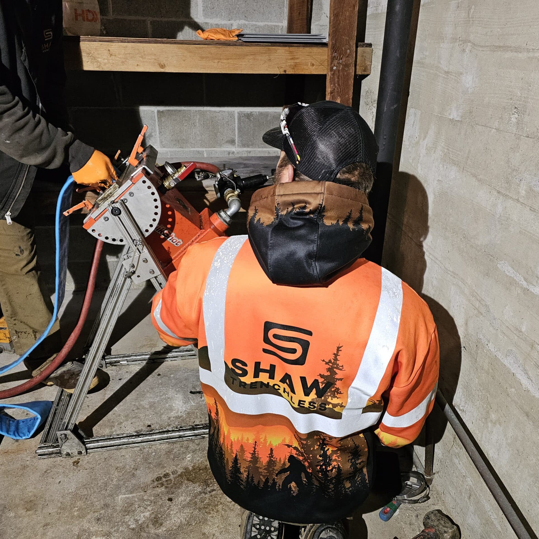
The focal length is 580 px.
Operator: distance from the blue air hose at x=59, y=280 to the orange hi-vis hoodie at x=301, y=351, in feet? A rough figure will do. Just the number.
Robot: 4
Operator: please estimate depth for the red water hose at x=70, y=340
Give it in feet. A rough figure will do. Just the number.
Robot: 7
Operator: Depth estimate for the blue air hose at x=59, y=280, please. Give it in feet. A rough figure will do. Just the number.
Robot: 6
